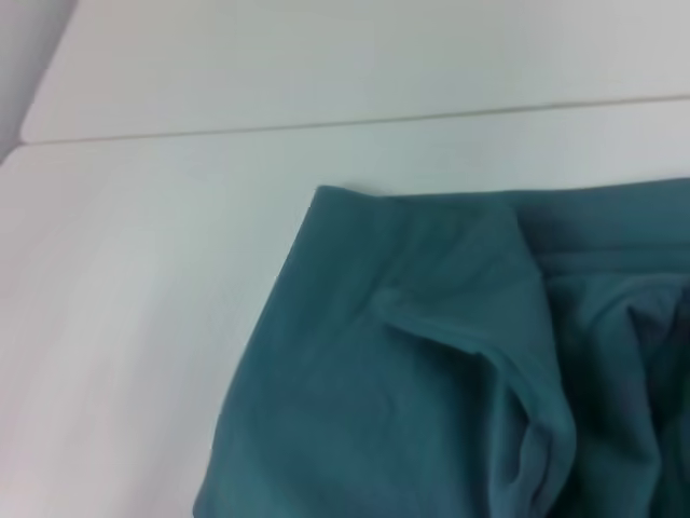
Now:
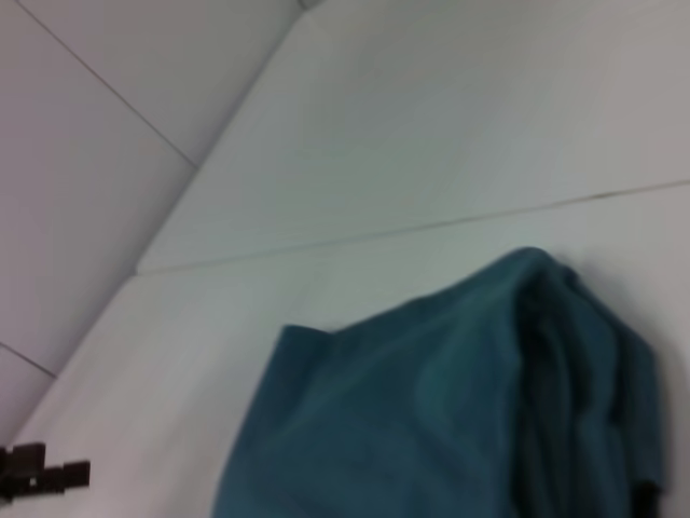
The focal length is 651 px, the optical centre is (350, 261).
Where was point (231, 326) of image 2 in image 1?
[187, 239]
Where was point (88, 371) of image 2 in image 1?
out of view
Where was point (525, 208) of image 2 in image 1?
[648, 101]
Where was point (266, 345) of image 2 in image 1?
[252, 275]
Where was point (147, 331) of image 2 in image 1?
[54, 232]
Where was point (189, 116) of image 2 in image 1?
out of view
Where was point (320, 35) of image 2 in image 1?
out of view
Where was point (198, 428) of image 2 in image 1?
[170, 388]
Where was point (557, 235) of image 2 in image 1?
out of view
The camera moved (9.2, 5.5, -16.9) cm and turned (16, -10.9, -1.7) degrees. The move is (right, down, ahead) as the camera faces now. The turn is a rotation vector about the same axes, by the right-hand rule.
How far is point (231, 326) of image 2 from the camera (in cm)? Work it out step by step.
Same point in image 1: (187, 239)
Lens distortion: small
Corrected for the turn = (187, 239) rotated by (-16, 10.9, 1.7) degrees = (310, 419)
Parallax in y = 419 - 326 = 93 px
Pixels from centre = 419 - 261 = 158 px
Depth = (focal length * move down - pixels from centre * move ahead) / parallax = (651 * 5.5 - 158 * (-16.9)) / 93 = (3580.5 - (-2670.2)) / 93 = 6250.7 / 93 = 67.2 cm
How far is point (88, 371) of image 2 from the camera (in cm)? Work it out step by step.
Same point in image 1: out of view, so can't triangulate
Depth ≈ 83.3 cm
